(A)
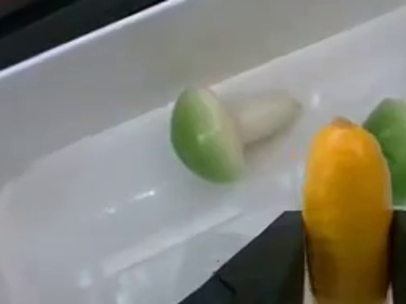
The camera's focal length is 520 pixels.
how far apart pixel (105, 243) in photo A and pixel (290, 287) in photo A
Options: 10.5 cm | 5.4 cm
10.5 cm
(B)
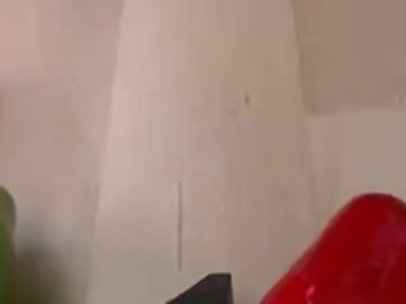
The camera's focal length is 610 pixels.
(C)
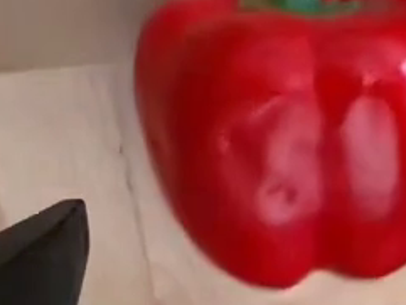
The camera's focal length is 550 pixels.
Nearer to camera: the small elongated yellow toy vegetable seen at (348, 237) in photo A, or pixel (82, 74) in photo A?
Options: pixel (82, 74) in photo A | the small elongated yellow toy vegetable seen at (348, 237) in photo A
the small elongated yellow toy vegetable seen at (348, 237) in photo A
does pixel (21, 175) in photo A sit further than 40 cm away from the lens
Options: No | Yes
No
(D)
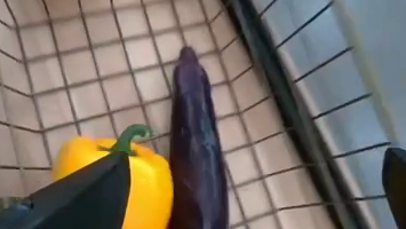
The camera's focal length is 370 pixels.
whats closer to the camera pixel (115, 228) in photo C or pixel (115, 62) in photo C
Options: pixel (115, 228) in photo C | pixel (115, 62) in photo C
pixel (115, 62) in photo C
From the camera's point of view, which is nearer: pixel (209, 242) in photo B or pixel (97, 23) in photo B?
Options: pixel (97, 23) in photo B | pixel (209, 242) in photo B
pixel (209, 242) in photo B
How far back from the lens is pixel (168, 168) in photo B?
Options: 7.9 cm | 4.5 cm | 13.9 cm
13.9 cm
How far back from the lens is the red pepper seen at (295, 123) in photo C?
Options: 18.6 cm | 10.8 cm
10.8 cm
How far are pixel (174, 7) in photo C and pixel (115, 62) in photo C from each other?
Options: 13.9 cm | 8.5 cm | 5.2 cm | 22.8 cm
5.2 cm
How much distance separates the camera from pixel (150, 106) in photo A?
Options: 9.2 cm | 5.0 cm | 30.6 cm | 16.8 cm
16.8 cm
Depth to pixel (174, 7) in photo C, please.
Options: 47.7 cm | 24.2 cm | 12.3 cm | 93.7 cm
12.3 cm
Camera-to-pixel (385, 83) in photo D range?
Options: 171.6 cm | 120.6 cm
120.6 cm
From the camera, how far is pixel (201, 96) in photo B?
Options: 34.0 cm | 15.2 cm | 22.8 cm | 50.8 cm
15.2 cm
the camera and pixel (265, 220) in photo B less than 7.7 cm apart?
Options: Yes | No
No
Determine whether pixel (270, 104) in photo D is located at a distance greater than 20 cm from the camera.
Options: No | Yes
Yes
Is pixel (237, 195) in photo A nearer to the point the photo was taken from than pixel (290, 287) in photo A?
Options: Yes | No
No
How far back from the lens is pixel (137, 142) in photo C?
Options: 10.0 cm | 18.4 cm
18.4 cm
